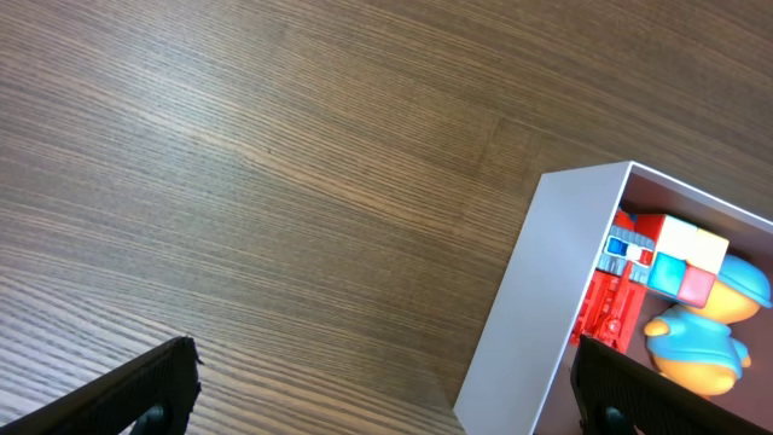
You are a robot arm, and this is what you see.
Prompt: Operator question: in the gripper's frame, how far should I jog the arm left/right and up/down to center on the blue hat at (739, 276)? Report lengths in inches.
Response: right 9.5 in; down 3.1 in

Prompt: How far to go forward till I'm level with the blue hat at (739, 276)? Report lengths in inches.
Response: 5.9 in

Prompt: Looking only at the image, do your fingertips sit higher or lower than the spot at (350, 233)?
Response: lower

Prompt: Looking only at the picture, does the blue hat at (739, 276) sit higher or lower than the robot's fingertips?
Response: higher

